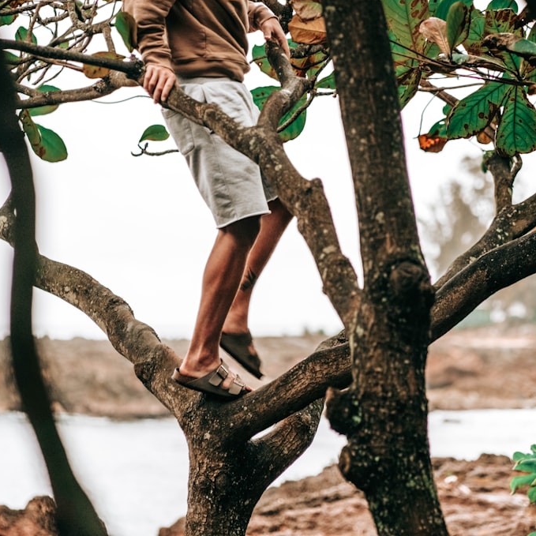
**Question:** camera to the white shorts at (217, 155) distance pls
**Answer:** 334 cm

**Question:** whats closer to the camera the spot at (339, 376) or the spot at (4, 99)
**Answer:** the spot at (4, 99)

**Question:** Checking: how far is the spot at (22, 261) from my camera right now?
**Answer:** 169 cm

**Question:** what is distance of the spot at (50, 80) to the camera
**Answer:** 405 cm

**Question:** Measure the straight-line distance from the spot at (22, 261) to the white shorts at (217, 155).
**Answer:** 168 cm

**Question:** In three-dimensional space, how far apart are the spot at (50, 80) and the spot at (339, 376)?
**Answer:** 166 cm

